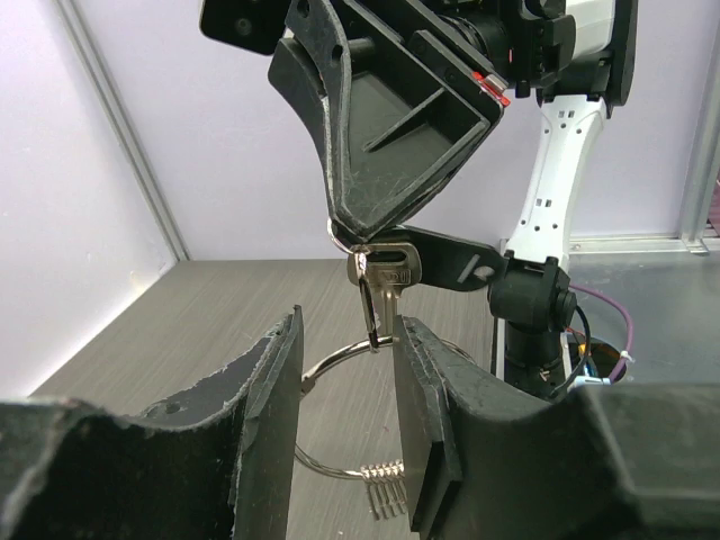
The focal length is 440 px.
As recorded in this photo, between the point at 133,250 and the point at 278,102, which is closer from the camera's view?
the point at 278,102

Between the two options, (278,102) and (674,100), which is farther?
(278,102)

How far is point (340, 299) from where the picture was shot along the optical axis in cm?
76.8

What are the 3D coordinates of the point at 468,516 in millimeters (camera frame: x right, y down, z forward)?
(17, 38, 68)

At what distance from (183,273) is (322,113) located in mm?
888

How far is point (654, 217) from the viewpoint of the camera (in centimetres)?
71.6

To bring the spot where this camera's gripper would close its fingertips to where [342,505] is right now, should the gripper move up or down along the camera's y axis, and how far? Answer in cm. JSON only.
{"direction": "down", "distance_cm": 21.7}

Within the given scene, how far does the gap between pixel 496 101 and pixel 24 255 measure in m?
0.826

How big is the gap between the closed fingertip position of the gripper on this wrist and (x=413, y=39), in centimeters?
11.7

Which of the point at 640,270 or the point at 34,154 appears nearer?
the point at 640,270

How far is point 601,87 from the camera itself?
458mm

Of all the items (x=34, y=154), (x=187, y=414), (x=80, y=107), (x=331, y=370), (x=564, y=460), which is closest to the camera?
(x=564, y=460)

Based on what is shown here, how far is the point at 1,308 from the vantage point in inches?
27.26

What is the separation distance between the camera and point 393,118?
0.171 metres

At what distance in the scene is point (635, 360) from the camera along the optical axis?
528mm

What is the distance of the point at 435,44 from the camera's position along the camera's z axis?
176 mm

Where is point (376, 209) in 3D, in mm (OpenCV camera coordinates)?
(5, -20, 139)

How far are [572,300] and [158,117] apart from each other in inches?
31.74

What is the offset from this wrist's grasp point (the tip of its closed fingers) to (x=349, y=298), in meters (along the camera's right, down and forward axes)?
(-0.017, 0.027, 0.612)

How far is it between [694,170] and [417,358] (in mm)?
750

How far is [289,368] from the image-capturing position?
0.114 meters

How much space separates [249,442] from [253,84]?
2.616 feet

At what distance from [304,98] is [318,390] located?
0.459m

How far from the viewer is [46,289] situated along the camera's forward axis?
0.761m

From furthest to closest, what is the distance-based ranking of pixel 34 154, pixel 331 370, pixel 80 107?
pixel 80 107
pixel 34 154
pixel 331 370

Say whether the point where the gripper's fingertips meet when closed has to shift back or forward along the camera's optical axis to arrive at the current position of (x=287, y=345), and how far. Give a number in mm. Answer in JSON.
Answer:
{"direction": "back", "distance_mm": 36}

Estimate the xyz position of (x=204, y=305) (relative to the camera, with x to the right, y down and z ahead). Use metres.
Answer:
(-0.300, 0.063, 0.844)
